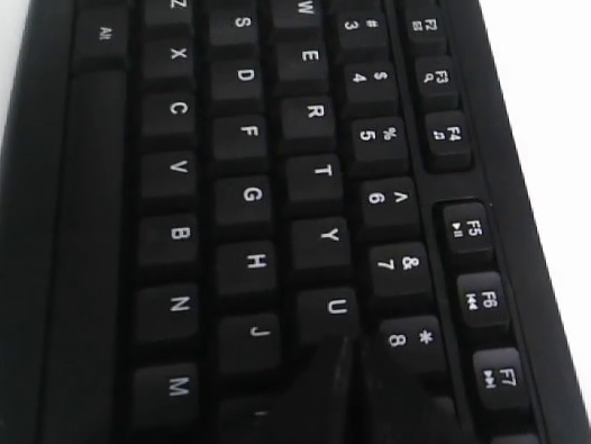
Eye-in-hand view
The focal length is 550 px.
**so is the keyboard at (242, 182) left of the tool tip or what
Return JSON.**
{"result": true}

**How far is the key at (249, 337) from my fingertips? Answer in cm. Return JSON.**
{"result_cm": 2.9}

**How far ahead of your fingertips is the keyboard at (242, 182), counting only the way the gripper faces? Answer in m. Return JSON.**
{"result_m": 0.042}

